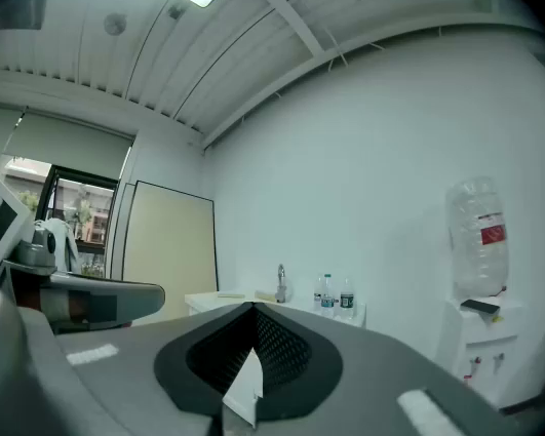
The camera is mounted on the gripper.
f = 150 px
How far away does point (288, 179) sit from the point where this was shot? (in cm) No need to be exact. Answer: Maybe 120 centimeters.
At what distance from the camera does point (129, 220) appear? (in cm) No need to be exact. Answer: About 107 centimeters.
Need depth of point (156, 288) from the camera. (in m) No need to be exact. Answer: It's about 0.10 meters away.
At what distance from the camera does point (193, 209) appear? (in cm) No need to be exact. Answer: I'd say 163 centimeters.
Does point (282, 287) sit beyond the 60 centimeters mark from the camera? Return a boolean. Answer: true
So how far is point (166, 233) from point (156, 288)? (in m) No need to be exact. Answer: I'd say 1.51 meters.
